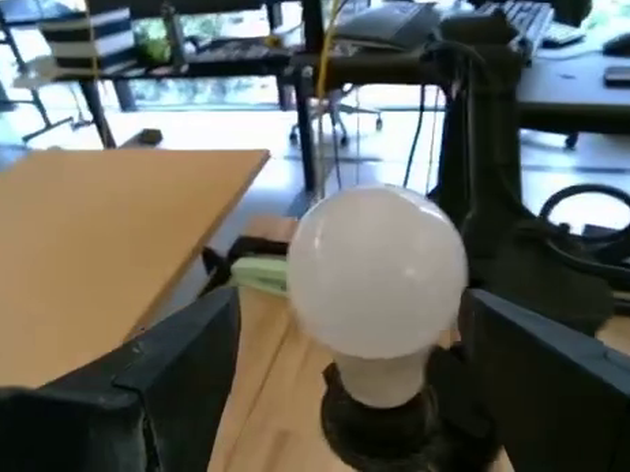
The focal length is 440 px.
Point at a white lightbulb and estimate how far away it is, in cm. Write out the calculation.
Location: (377, 258)
Endpoints: (290, 249), (448, 326)
Size in pixels = √((448 - 290)² + (326 - 249)²) = 176 px
True size ≈ 6.0 cm
Distance = focal length × true size / size in pixels = 440 × 6.0 / 176 = 15.0 cm
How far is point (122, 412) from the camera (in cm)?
5.4
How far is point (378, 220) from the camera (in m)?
0.143
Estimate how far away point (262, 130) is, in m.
3.064
